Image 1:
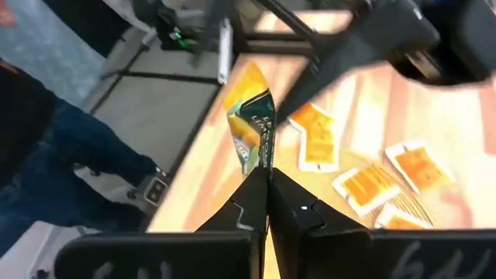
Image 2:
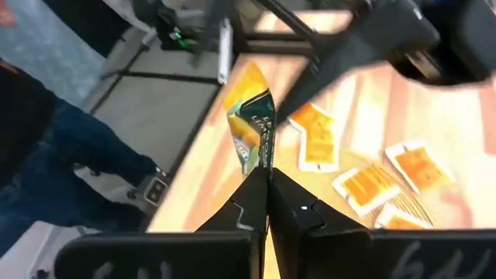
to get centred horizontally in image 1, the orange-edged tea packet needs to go left.
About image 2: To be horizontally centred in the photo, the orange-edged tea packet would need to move left.
